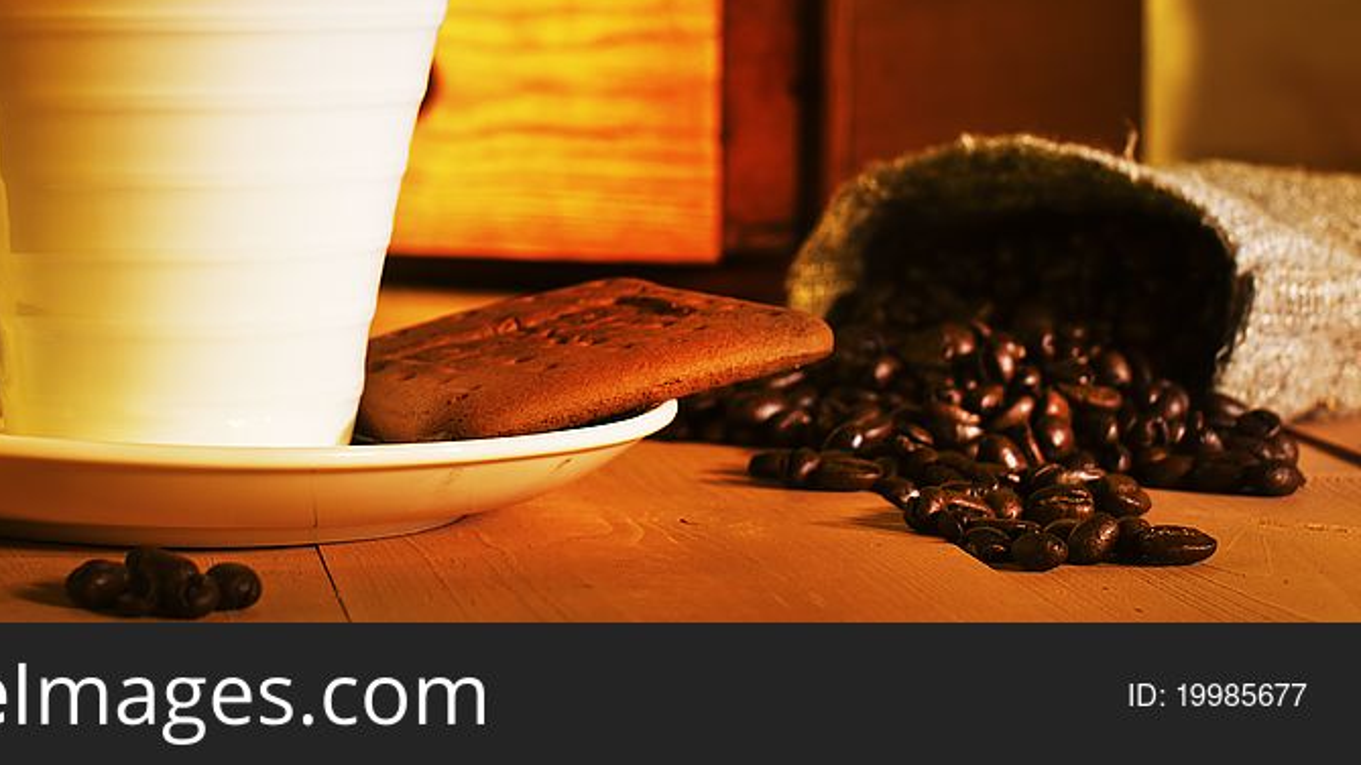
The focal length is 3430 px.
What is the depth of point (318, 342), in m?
0.479
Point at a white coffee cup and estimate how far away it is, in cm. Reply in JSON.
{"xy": [143, 175], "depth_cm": 46.7}
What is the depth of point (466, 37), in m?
0.725
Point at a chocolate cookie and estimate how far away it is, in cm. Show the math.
Location: (574, 361)
Edge pixels: (367, 389), (822, 324)
Size in the image = sqrt((822 - 367)**2 + (389 - 324)**2) = 460 px
Real size ~ 6.5 cm
Depth = focal length * real size / size in the image = 3430 * 6.5 / 460 = 48.5 cm
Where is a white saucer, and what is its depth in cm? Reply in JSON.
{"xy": [125, 489], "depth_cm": 45.0}
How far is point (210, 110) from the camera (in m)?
0.466
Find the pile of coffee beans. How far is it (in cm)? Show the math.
Location: (1018, 399)
Edge pixels: (688, 399), (1280, 424)
Size in the image = sqrt((1280 - 688)**2 + (424 - 399)**2) = 593 px
Real size ~ 9.6 cm
Depth = focal length * real size / size in the image = 3430 * 9.6 / 593 = 55.5 cm
